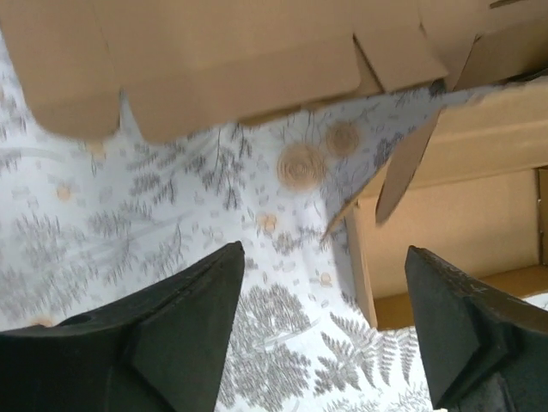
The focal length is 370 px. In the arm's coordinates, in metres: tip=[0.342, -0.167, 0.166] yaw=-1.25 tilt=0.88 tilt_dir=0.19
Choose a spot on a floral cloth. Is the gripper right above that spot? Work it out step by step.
Floral cloth: pixel (94, 216)
Where the gripper would land: (296, 231)
Gap right in the image ≈ -0.153 m
Gap up in the image ≈ 0.013 m
Image right, in the arm's axes = (cos(yaw), sin(yaw)) = (cos(-1.25), sin(-1.25)) = (0.315, -0.949)
Image up, in the arm's axes = (-sin(yaw), cos(yaw)) = (0.949, 0.315)
Move = gap right · image right + gap up · image up = -0.153 · (0.315, -0.949) + 0.013 · (0.949, 0.315) = (-0.036, 0.149) m
New position = tip + move = (0.342, -0.167) + (-0.036, 0.149) = (0.306, -0.018) m
Length of the move = √((-0.036)² + 0.149²) = 0.153 m
Lined up (within 0.02 m)? 0.153 ≥ 0.02, so no
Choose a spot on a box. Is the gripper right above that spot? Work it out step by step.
Box: pixel (213, 61)
Where the gripper would land: (296, 231)
Gap right in the image ≈ -0.063 m
Gap up in the image ≈ 0.130 m
Image right, in the arm's axes = (cos(yaw), sin(yaw)) = (cos(-1.25), sin(-1.25)) = (0.315, -0.949)
Image up, in the arm's axes = (-sin(yaw), cos(yaw)) = (0.949, 0.315)
Move = gap right · image right + gap up · image up = -0.063 · (0.315, -0.949) + 0.130 · (0.949, 0.315) = (0.104, 0.101) m
New position = tip + move = (0.342, -0.167) + (0.104, 0.101) = (0.446, -0.066) m
Length of the move = √(0.104² + 0.101²) = 0.145 m
Lined up (within 0.02 m)? 0.145 ≥ 0.02, so no
